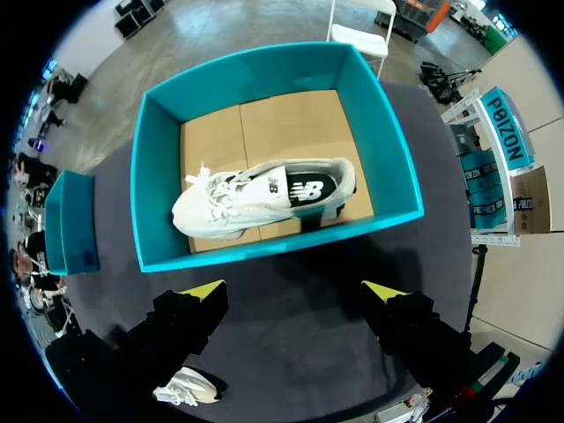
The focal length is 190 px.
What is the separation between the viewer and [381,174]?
26.4 cm

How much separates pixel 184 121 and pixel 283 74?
0.231 metres

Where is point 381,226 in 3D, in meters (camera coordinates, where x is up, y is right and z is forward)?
(-0.011, 0.094, 0.185)

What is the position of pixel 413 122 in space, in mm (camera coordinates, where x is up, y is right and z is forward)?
(228, 290, 339)

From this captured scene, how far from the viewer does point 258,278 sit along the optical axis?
31.8 centimetres

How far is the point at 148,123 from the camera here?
21.1 centimetres

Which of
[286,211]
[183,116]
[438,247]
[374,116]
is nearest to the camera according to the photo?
[286,211]

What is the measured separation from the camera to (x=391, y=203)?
25.1 cm

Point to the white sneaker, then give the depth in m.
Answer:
(256, 201), 0.220 m

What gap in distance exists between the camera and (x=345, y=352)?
1.025ft

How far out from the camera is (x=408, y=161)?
190mm

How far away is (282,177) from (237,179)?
0.201ft

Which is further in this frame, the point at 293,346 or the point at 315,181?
the point at 293,346

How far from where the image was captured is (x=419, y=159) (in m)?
0.335

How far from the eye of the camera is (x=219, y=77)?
234mm

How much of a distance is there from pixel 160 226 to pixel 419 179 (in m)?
0.499

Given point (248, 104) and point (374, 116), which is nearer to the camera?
point (374, 116)

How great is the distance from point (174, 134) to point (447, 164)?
63.6cm
